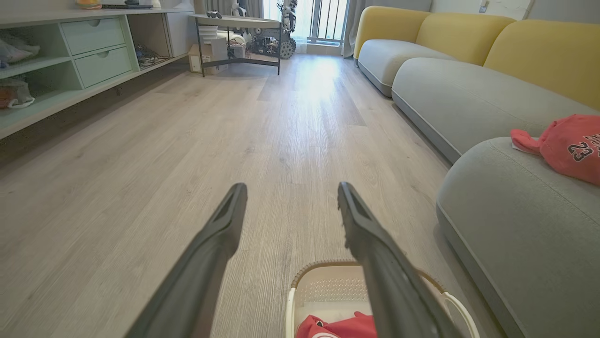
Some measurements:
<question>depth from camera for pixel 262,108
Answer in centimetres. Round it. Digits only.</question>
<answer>153</answer>
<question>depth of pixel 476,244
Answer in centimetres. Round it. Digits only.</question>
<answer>52</answer>
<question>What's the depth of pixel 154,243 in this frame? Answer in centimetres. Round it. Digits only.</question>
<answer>64</answer>
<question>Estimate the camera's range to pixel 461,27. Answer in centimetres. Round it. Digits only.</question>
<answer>178</answer>
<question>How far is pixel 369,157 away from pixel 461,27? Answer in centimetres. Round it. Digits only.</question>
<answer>159</answer>
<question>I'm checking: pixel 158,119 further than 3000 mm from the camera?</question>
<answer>No</answer>
